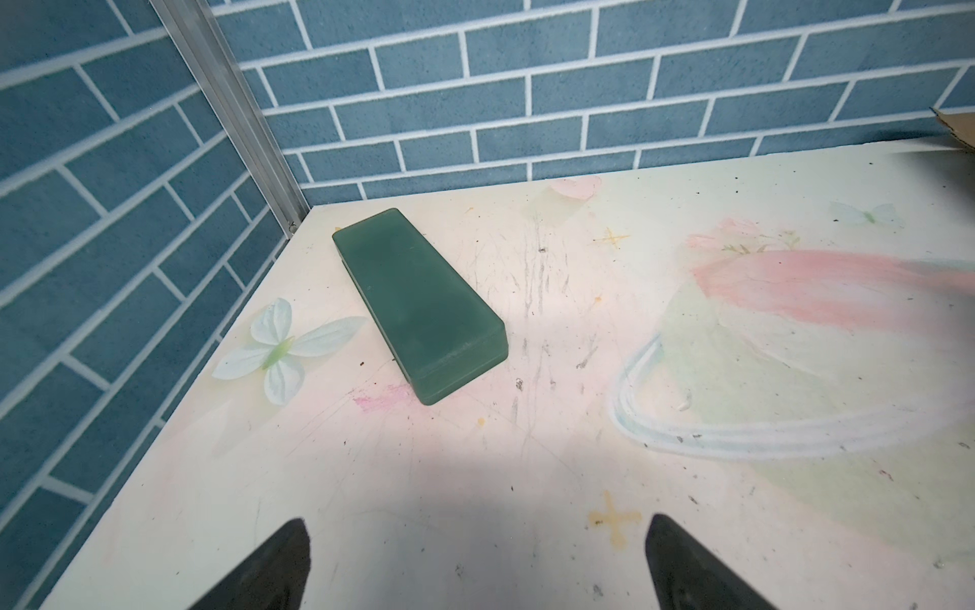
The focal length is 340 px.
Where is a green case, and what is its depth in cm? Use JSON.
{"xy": [442, 329], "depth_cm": 22.3}
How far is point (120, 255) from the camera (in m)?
0.274
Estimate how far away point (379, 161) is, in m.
0.428
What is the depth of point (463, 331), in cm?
21.9
